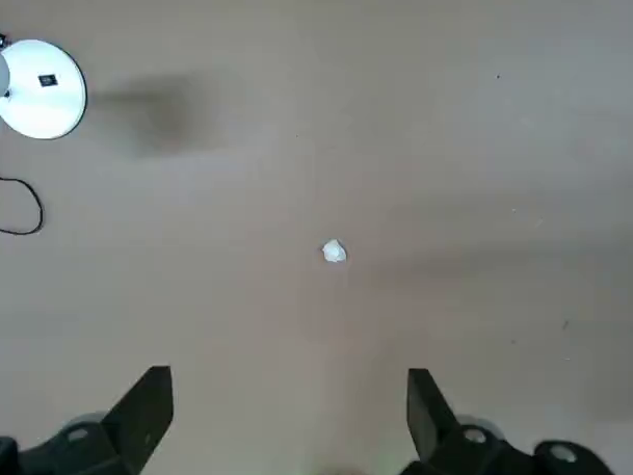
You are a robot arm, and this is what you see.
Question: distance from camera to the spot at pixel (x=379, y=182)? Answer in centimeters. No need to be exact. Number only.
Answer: 61

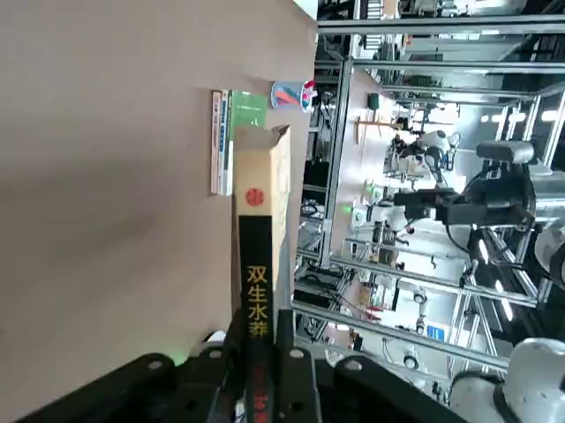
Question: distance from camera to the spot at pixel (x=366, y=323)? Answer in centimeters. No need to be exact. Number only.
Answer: 147

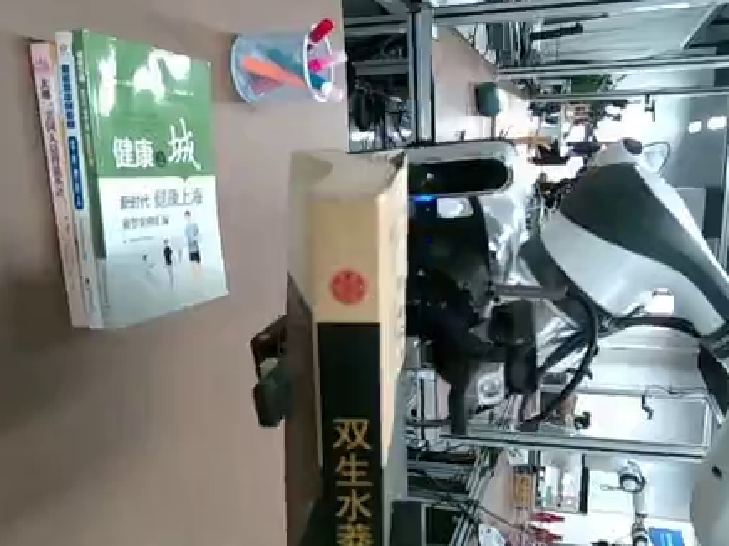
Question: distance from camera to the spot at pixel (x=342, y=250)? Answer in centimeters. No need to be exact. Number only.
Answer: 9

